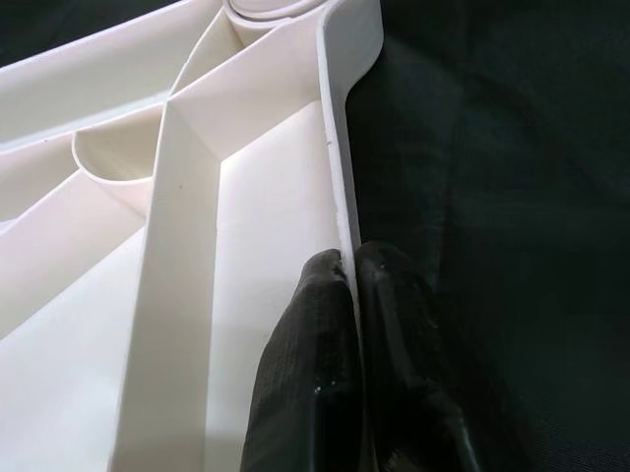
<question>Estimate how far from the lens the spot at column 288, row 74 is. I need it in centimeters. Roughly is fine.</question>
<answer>16 centimeters</answer>
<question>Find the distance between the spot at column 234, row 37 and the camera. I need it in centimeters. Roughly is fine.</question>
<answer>17 centimeters</answer>
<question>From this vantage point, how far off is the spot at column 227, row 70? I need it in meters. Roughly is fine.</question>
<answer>0.16 meters</answer>
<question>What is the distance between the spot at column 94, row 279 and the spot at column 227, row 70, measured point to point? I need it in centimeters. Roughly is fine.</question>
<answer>10 centimeters</answer>
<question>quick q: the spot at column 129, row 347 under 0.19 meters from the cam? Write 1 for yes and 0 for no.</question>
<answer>1</answer>
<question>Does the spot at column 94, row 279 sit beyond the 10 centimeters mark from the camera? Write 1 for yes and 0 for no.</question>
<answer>1</answer>
